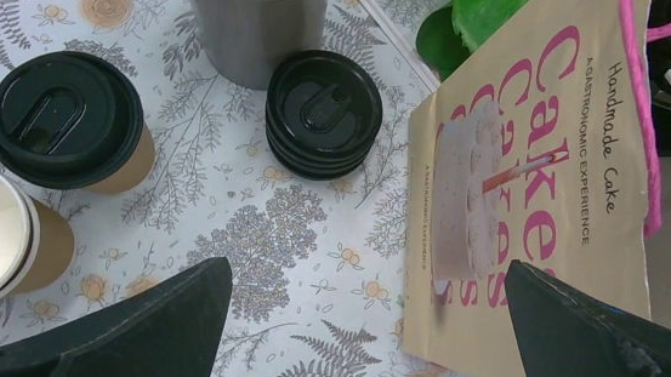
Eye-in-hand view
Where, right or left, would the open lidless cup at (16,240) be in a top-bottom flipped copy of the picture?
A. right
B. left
B
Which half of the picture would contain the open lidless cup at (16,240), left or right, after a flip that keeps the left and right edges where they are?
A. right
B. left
B
